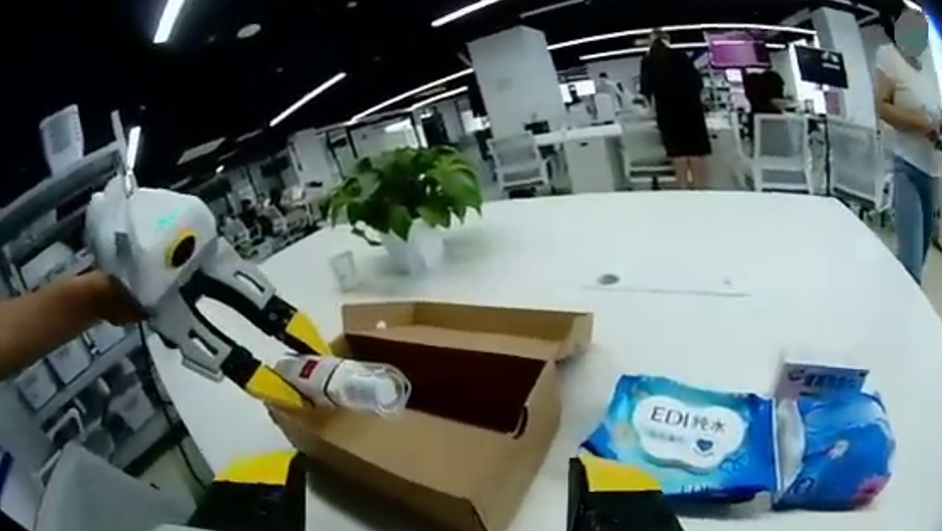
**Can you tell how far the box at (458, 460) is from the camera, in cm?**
It's about 33.8 cm away.

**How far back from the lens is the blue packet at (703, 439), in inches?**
I'd say 8.8 in.

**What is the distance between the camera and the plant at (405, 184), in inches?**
29.6 in or so.

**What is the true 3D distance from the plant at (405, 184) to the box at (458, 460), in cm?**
I'd say 58.2 cm.

